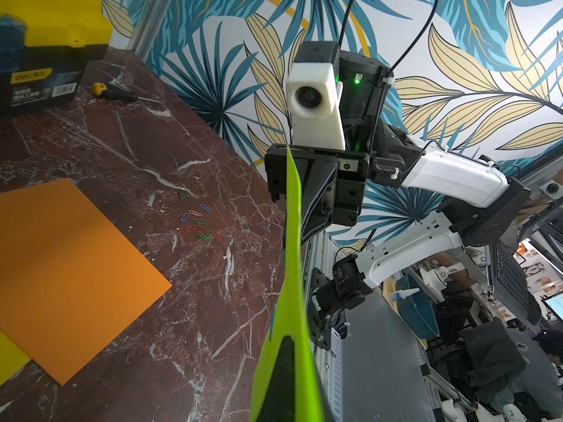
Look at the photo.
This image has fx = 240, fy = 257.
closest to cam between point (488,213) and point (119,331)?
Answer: Point (119,331).
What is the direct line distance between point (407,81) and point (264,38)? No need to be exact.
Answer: 393 millimeters.
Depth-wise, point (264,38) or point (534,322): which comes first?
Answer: Point (264,38).
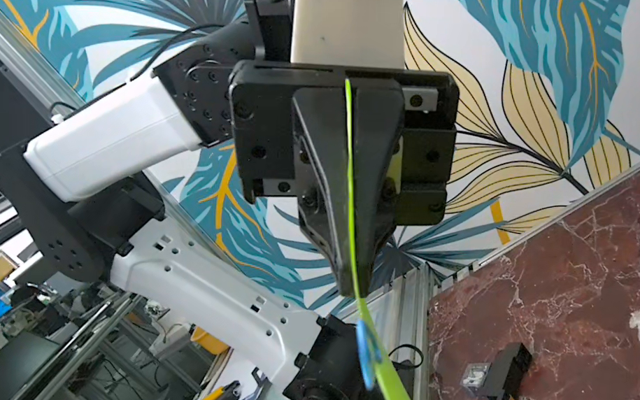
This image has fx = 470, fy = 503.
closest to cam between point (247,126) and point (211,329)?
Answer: Point (247,126).
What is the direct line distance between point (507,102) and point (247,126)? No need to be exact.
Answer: 537 millimeters.
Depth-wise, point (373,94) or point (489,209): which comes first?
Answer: Point (373,94).
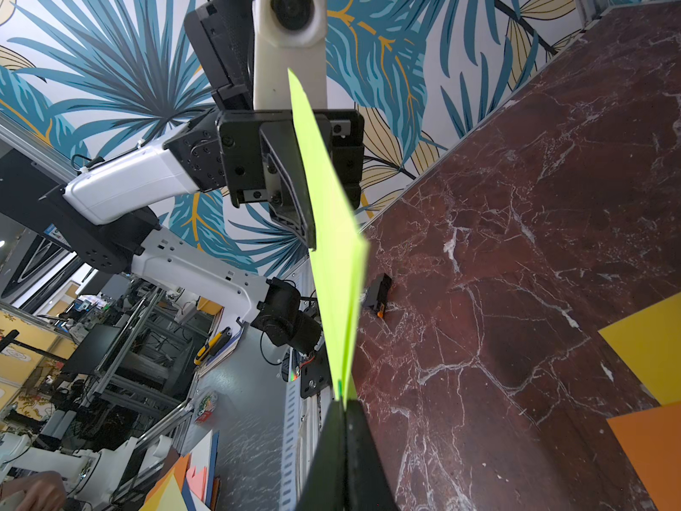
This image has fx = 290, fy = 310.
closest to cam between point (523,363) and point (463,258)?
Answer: Point (523,363).
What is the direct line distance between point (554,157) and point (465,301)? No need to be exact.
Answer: 241 millimeters.
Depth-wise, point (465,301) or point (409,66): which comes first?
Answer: Point (465,301).
